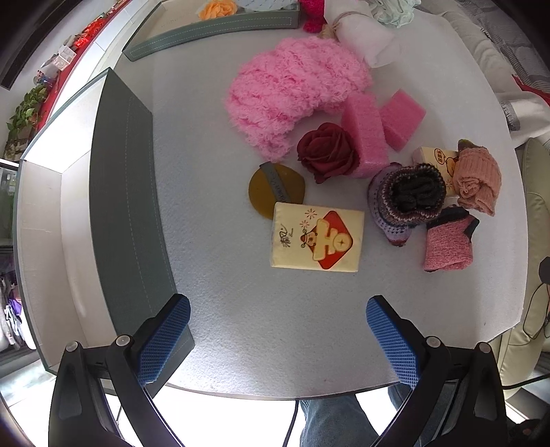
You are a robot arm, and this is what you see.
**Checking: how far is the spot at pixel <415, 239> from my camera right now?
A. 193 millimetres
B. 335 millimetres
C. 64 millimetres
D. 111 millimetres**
A. 193 millimetres

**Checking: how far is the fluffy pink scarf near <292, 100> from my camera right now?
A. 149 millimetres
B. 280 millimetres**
A. 149 millimetres

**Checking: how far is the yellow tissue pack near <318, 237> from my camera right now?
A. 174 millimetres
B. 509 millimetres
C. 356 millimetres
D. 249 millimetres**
A. 174 millimetres

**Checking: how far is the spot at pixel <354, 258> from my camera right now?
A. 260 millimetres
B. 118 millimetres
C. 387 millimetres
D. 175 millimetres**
D. 175 millimetres

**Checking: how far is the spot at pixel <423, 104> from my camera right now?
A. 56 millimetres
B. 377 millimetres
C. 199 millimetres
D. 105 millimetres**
C. 199 millimetres

